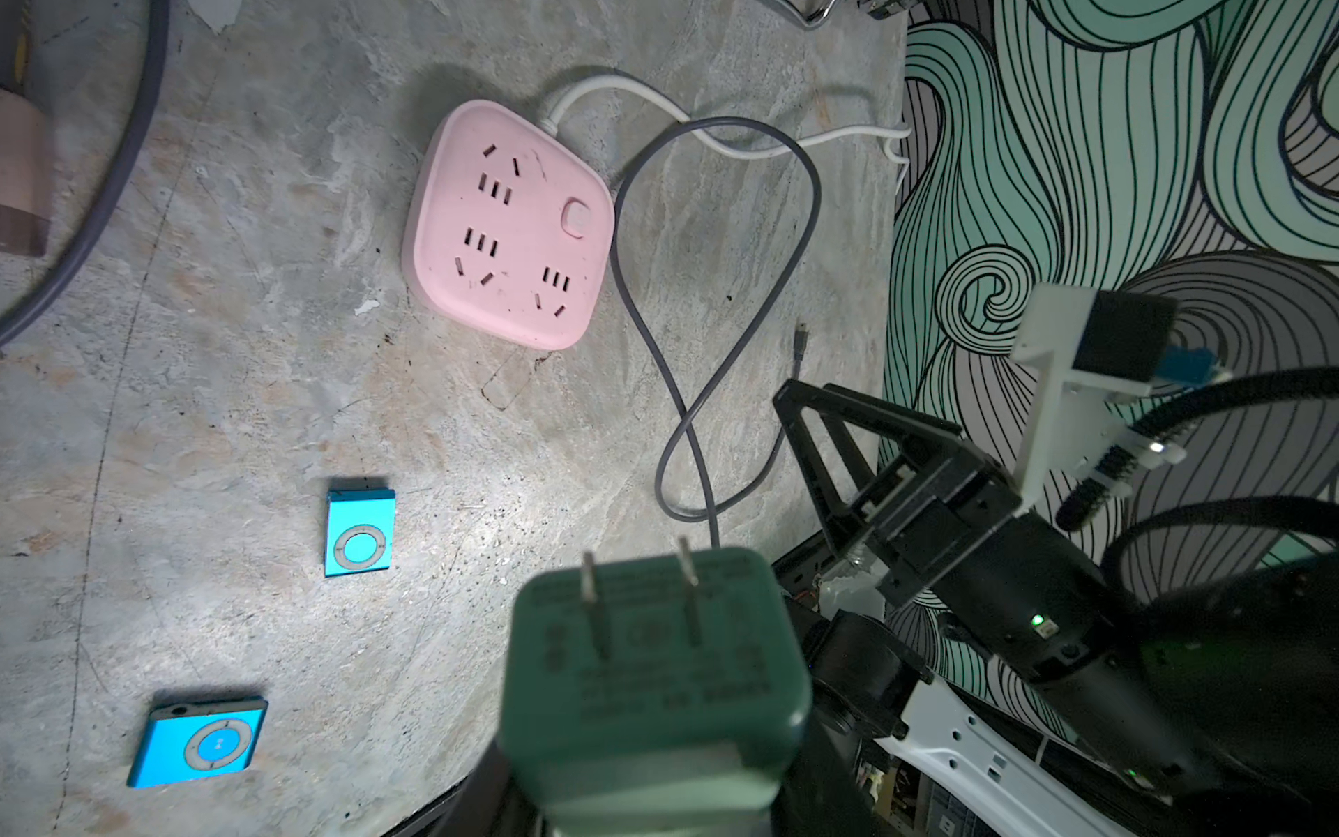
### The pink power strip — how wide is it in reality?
~3.9 inches

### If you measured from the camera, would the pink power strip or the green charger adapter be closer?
The green charger adapter

